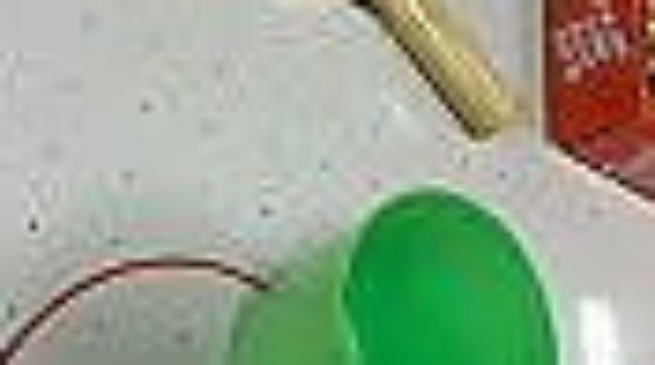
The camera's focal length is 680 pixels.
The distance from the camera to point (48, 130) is 8.8 inches.
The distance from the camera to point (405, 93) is 12.5 inches.
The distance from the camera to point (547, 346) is 7.8 inches.
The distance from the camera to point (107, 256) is 8.7 inches.
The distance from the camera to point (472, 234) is 8.1 inches.
